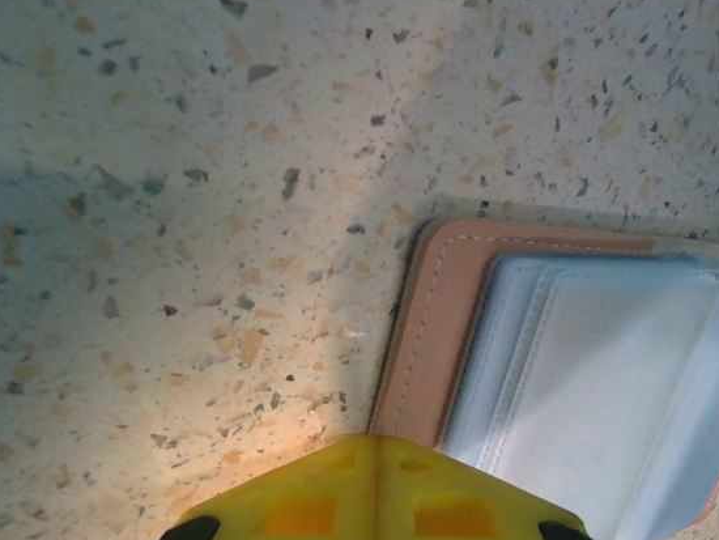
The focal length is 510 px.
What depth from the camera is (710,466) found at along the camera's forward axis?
16.9 cm

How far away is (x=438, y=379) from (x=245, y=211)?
4.7cm

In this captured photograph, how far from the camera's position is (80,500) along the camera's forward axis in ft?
0.23

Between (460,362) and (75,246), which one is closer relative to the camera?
(75,246)

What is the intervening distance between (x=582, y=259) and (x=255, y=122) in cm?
6.3

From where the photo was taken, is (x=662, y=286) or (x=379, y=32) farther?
(x=662, y=286)

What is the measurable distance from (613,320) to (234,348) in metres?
0.07

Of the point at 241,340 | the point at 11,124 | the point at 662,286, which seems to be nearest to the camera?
the point at 11,124

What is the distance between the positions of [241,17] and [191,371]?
0.05 metres

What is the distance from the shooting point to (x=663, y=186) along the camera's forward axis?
0.354 ft

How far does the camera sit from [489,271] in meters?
0.09

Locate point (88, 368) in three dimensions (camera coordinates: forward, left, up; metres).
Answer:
(0.065, 0.035, -0.013)

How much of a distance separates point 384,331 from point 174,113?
1.84 inches

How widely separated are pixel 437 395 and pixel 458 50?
0.06m

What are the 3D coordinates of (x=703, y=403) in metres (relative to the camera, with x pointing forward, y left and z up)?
(0.139, -0.097, -0.038)

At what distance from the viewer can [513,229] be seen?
0.09m

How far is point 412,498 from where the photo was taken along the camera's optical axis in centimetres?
6.9

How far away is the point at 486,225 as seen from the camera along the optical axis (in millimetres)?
84

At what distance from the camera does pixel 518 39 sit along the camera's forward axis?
0.08 m

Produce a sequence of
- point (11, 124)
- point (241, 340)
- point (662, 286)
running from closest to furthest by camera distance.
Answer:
point (11, 124)
point (241, 340)
point (662, 286)

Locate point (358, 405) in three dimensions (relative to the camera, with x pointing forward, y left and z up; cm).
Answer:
(9.0, 0.0, -2.4)

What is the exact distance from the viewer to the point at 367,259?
0.08 metres

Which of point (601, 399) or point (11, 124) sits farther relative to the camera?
point (601, 399)
